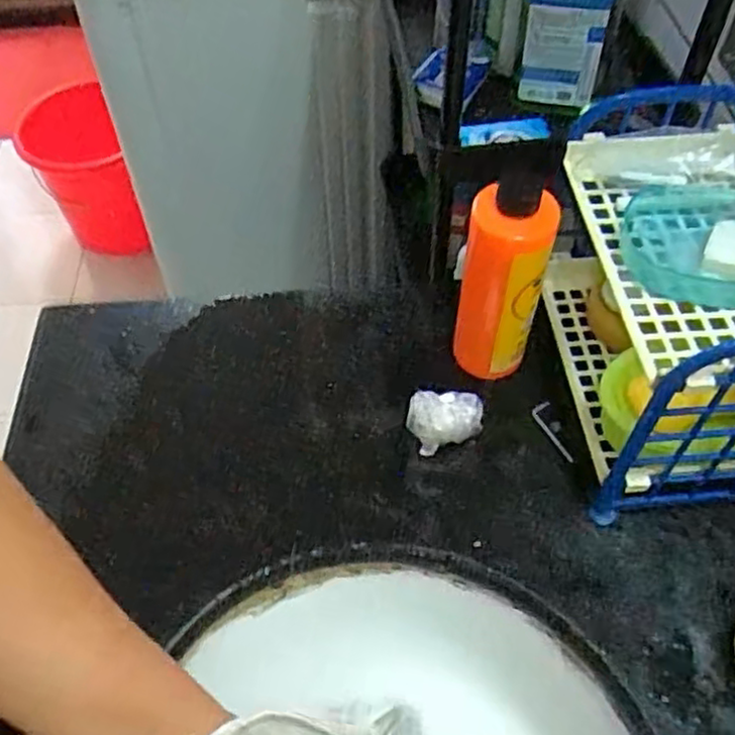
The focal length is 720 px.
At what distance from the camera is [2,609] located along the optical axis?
1.042 ft

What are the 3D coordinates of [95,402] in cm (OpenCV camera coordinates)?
(-23.3, 3.0, 61.0)

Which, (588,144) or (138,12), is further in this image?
(138,12)

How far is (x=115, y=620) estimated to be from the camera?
0.352 m

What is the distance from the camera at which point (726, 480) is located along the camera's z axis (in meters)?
0.524

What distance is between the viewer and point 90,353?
24.60 inches

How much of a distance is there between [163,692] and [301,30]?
0.848m

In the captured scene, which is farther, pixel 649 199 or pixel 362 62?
pixel 362 62

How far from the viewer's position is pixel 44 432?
59.0 centimetres

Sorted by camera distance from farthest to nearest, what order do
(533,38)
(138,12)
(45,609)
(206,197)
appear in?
1. (206,197)
2. (138,12)
3. (533,38)
4. (45,609)

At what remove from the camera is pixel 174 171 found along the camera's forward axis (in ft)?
3.853

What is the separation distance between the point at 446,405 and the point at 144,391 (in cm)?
25.9

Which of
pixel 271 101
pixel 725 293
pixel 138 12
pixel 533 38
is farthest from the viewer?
pixel 271 101

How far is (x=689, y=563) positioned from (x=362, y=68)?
719 millimetres

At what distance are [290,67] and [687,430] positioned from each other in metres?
0.774

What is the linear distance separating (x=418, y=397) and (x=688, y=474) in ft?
0.630

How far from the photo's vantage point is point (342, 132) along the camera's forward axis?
3.458ft

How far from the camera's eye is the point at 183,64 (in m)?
1.026

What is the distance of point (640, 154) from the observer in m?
0.508

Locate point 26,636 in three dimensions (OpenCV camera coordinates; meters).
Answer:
(-0.153, 0.121, 0.322)

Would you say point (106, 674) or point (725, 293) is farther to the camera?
point (725, 293)

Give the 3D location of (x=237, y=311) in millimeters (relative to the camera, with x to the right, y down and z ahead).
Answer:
(-121, -52, 666)

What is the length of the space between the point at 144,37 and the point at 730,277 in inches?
31.54
